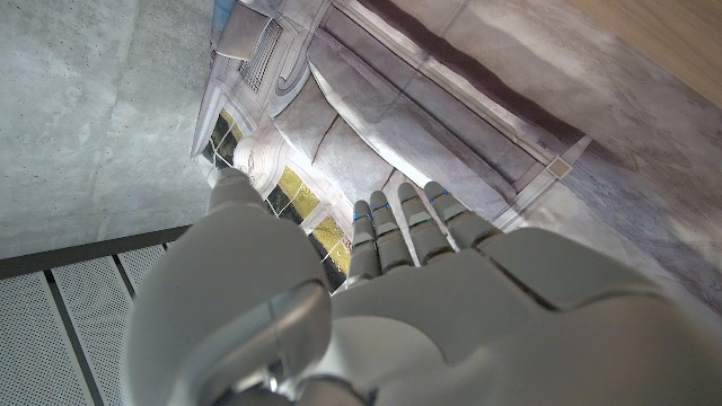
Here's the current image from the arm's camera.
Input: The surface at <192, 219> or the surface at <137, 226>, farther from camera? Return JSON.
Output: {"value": "surface at <192, 219>"}
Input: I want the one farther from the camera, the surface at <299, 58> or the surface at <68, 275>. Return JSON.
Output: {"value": "surface at <68, 275>"}
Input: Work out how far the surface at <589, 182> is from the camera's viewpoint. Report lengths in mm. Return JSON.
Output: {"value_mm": 396}
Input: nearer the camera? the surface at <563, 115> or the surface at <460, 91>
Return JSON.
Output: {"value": "surface at <563, 115>"}
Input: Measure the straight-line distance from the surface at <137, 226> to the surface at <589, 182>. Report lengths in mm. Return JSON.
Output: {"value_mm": 1667}
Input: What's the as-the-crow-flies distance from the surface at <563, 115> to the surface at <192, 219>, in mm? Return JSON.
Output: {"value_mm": 1684}
